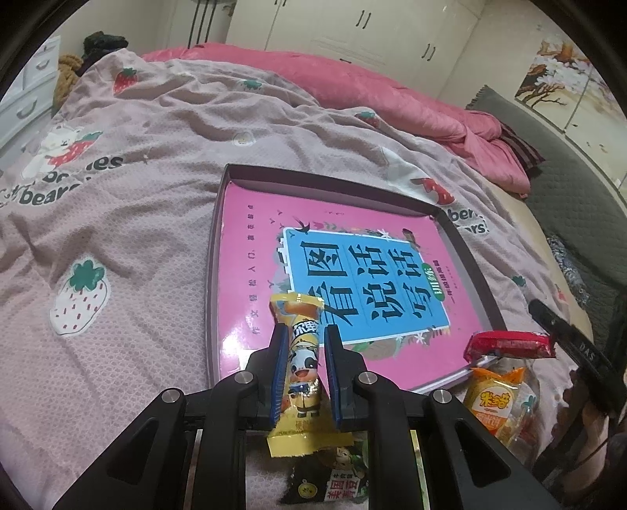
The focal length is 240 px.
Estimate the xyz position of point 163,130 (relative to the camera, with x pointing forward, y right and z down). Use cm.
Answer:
(23.6, -18.8, -17.9)

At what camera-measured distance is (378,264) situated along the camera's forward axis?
0.781 ft

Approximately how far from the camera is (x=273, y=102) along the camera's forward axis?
1.152ft

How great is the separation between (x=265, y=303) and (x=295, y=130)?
28.2cm

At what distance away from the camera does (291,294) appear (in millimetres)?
179

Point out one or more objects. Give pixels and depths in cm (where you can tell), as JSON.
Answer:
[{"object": "pink book", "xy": [251, 251], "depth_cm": 19.7}, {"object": "yellow snack packet", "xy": [304, 361], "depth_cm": 11.4}, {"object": "red packet", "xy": [510, 345], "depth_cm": 16.1}, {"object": "green-and-dark snack packet", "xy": [337, 479]}, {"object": "orange packet", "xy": [498, 404]}, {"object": "shallow tray", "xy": [466, 251], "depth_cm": 27.7}]

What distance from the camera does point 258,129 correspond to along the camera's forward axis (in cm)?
31.1

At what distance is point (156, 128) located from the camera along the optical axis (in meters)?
0.23

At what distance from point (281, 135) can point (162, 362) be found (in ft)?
1.07

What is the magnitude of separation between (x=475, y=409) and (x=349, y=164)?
347 millimetres

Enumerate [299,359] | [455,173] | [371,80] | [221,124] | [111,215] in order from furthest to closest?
[371,80] > [455,173] > [221,124] > [111,215] > [299,359]

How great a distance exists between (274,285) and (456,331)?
0.647 feet

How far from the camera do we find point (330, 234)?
243 mm

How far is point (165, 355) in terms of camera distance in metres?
0.13

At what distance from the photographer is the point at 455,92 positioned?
177.7 centimetres

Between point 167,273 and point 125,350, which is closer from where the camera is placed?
point 125,350

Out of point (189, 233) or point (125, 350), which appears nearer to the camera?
point (125, 350)

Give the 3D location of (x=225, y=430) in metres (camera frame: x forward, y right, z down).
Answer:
(0.053, -0.023, 0.044)
